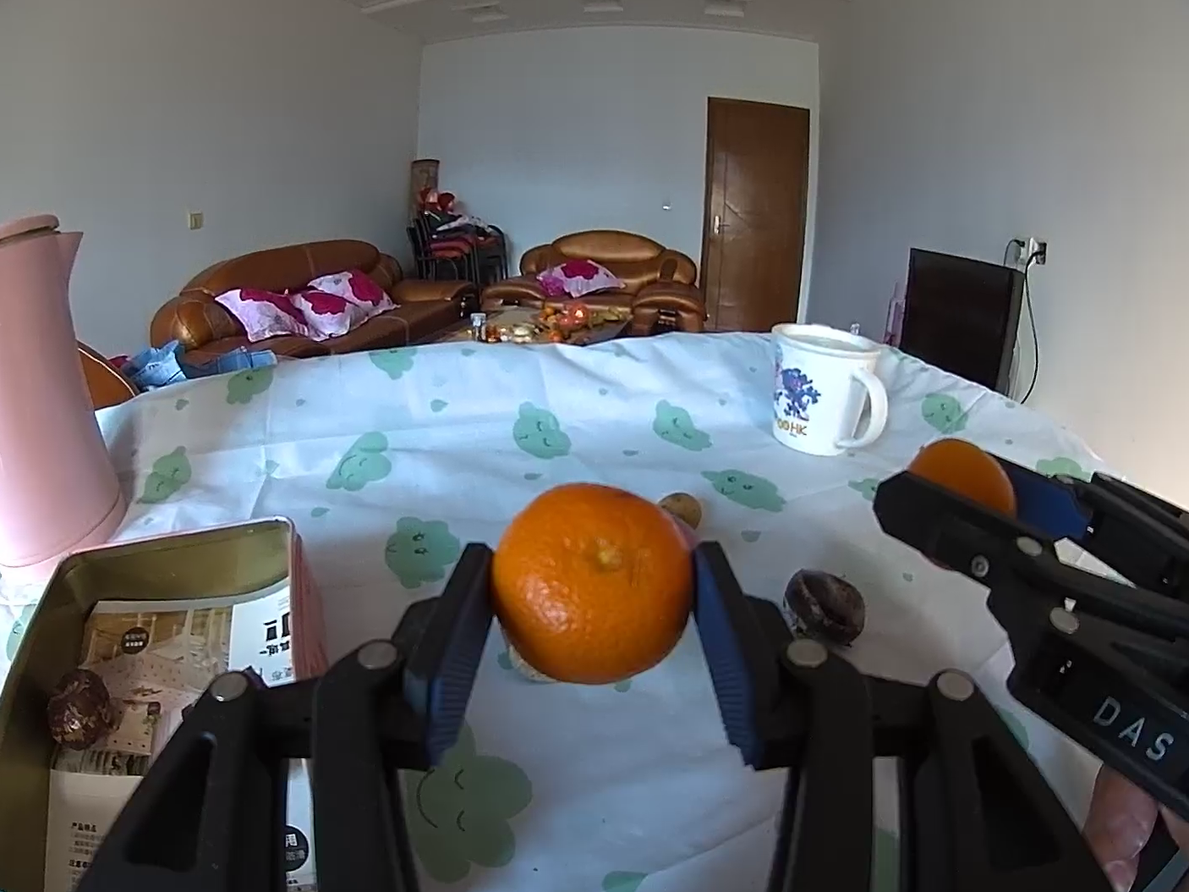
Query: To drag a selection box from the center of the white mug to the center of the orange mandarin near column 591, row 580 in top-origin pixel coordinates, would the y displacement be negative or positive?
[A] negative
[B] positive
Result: [B] positive
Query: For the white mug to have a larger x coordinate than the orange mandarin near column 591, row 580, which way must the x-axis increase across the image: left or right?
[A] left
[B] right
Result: [B] right
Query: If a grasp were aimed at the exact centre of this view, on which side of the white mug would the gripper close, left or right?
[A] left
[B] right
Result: [A] left
